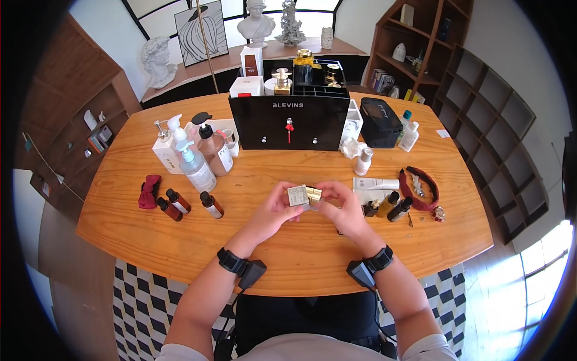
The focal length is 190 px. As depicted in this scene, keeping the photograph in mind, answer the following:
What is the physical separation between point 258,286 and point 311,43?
2524 millimetres

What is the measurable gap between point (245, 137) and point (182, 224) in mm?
338

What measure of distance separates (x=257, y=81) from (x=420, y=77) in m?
1.942

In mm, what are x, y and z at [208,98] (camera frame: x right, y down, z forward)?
(-396, -370, 720)

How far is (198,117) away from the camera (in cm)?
37.5

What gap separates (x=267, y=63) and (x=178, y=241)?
0.609 meters

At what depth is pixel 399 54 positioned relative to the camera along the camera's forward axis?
1659mm

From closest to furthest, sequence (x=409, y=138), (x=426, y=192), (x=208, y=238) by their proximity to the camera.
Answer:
(x=208, y=238)
(x=426, y=192)
(x=409, y=138)

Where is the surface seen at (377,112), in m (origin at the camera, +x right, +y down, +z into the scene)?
(0.269, -0.220, 0.537)

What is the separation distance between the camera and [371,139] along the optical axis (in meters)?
0.581

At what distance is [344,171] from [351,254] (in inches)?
9.54

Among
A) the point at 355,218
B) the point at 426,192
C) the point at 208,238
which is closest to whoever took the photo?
the point at 355,218

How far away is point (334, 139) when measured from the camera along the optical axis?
601 mm

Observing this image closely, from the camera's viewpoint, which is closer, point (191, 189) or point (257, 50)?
point (257, 50)

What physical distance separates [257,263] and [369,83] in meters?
2.682

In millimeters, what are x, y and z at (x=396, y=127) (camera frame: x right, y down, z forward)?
(325, -166, 517)

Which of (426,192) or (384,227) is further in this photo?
(426,192)

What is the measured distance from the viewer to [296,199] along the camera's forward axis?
351 millimetres

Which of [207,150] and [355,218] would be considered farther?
[207,150]

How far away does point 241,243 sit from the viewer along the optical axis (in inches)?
12.85

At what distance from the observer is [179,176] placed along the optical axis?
51.5 cm

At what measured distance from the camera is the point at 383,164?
544 mm

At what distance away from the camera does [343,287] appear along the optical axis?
0.352 meters
